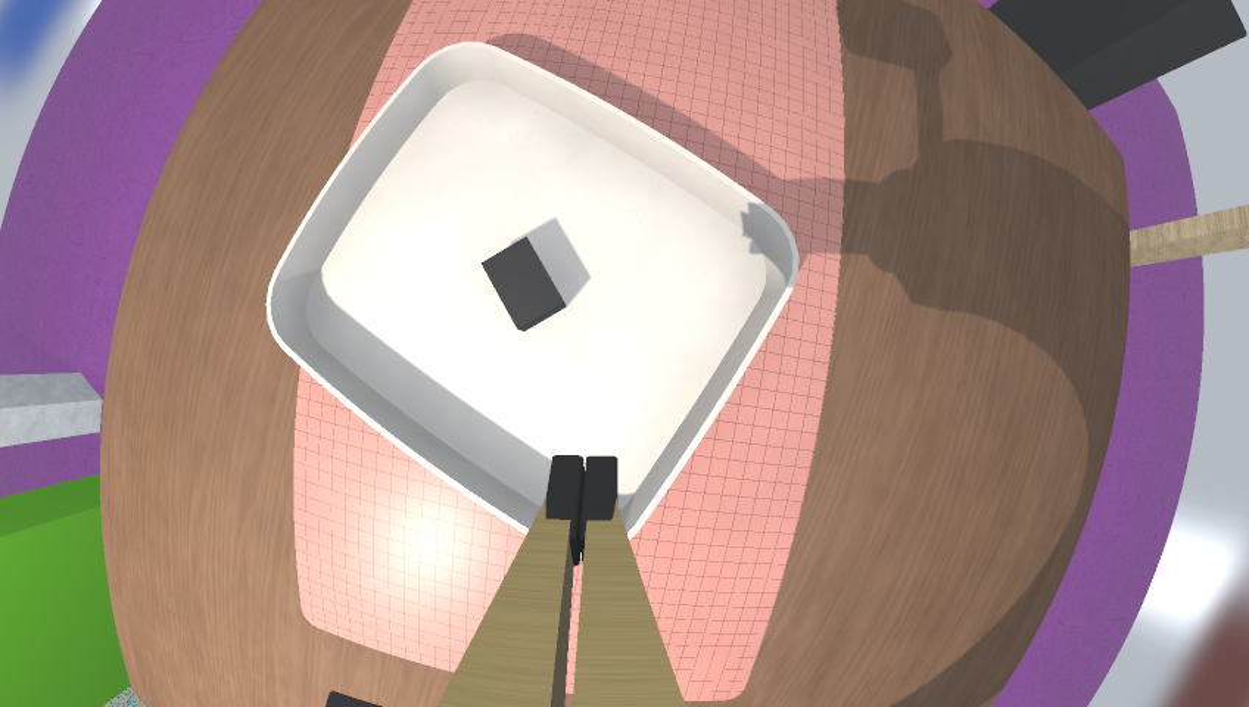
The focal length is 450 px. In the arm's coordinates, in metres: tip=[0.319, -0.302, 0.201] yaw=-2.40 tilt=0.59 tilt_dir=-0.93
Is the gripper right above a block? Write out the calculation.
Block: pixel (523, 285)
Going straight down, the gripper lands at: (590, 406)
Gap right in the image ≈ -0.037 m
Gap up in the image ≈ 0.068 m
Image right, in the arm's axes = (cos(yaw), sin(yaw)) = (cos(-2.40), sin(-2.40)) = (-0.737, -0.675)
Image up, in the arm's axes = (-sin(yaw), cos(yaw)) = (0.675, -0.737)
Move = gap right · image right + gap up · image up = -0.037 · (-0.737, -0.675) + 0.068 · (0.675, -0.737) = (0.073, -0.025) m
Target = tip + move = (0.319, -0.302) + (0.073, -0.025) = (0.392, -0.327) m
Length of the move = √(0.073² + (-0.025)²) = 0.077 m
Lined up (within 0.02 m)? 0.077 ≥ 0.02, so no
